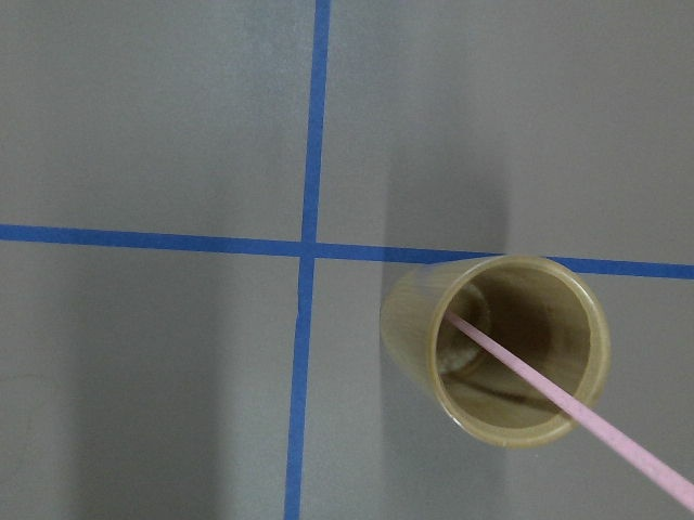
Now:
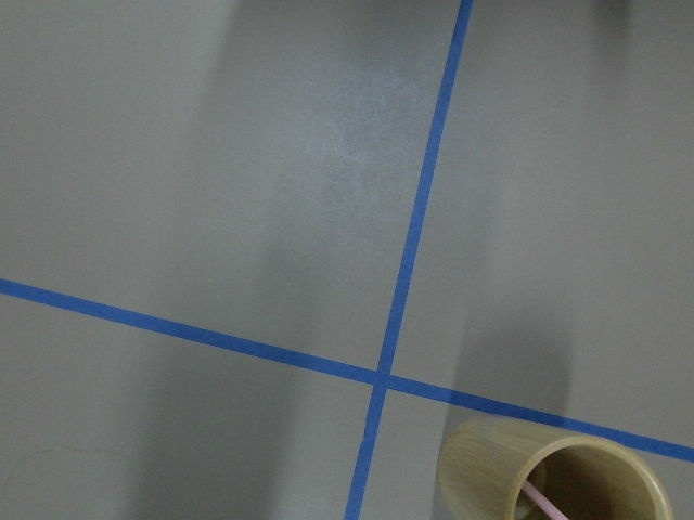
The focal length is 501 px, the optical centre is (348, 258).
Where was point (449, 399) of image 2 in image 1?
[382, 257]
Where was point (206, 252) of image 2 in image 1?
[88, 146]
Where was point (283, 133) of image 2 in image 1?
out of view
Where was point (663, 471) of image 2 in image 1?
[609, 291]
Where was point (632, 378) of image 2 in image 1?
[571, 203]
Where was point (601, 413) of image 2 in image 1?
[542, 244]
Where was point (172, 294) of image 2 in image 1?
[61, 198]
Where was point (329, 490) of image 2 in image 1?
[272, 368]
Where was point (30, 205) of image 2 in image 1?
out of view
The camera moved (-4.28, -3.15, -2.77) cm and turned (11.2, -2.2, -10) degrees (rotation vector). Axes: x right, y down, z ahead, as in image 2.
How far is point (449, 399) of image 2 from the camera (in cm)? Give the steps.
In image 1: (382, 257)
Lens distortion: small
Without the rotation = (382, 257) rotated by (-11.2, 2.2, 10) degrees = (393, 364)
Parallax in x = 393 - 449 = -56 px
Pixels from centre = 393 - 348 = 45 px
Depth = (focal length * move right - pixels from centre * move ahead) / parallax = (501 * (-4.28) - 45 * (-2.77)) / (-56) = (-2144.28 - (-124.65)) / (-56) = -2019.63 / (-56) = 36.1 cm
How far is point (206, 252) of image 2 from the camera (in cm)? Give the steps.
In image 1: (88, 146)
Lens distortion: small
Without the rotation = (88, 146) rotated by (-11.2, 2.2, 10) degrees = (133, 207)
Parallax in x = 133 - 206 = -73 px
Pixels from centre = 133 - 348 = -215 px
Depth = (focal length * move right - pixels from centre * move ahead) / parallax = (501 * (-4.28) - (-215) * (-2.77)) / (-73) = (-2144.28 - 595.55) / (-73) = -2739.83 / (-73) = 37.5 cm
